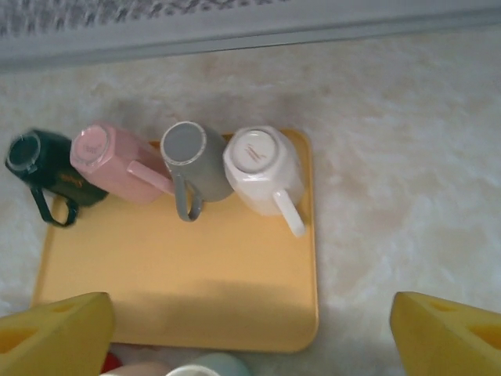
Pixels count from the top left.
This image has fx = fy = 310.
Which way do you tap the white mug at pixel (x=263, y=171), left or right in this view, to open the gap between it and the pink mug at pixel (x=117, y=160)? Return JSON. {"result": "right"}
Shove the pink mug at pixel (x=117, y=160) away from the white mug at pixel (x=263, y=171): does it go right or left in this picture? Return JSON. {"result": "left"}
